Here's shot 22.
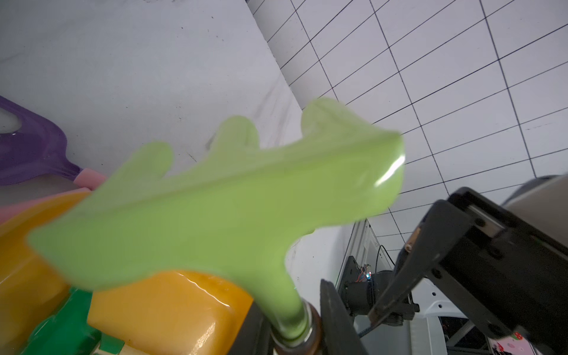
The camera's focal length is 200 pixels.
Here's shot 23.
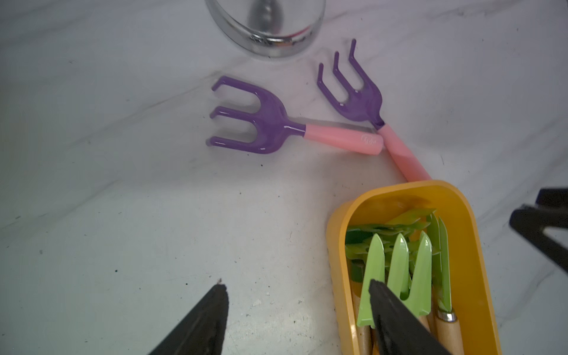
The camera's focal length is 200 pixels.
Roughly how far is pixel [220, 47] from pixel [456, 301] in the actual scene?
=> 15.0 inches
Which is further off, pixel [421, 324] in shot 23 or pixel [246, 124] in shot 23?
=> pixel [246, 124] in shot 23
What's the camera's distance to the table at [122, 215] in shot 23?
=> 7.6 inches
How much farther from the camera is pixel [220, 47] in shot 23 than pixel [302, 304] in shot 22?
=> 6.1 inches
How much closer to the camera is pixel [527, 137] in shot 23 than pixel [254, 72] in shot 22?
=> 5.1 inches
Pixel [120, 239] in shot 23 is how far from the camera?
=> 7.5 inches
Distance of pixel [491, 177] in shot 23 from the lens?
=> 12.3 inches
